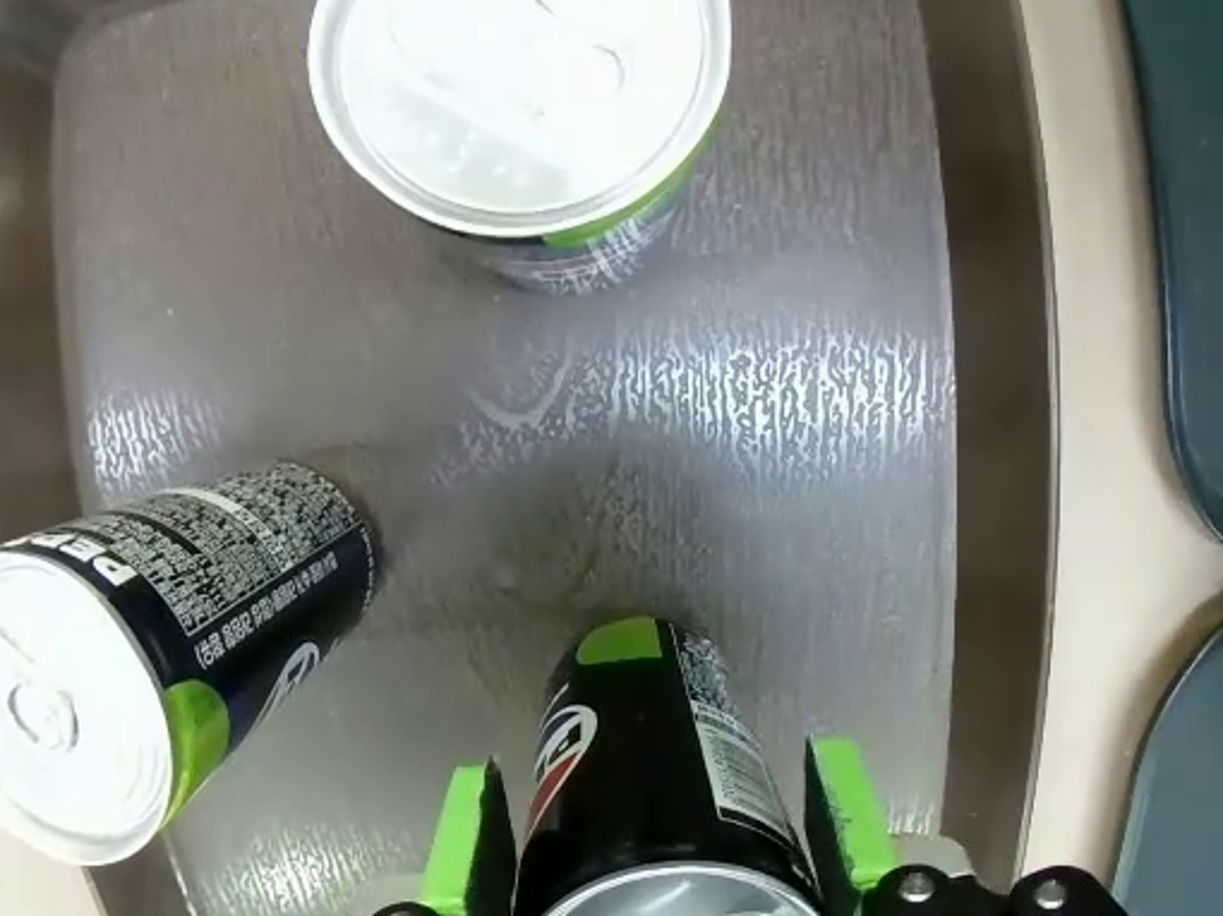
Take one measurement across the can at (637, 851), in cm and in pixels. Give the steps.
Real size ≈ 4.2 cm
Edges: (526, 851), (802, 851)
Size in the image = 802 - 526 = 276 px
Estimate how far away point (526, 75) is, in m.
0.093
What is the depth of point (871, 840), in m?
0.112
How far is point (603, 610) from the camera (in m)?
0.231
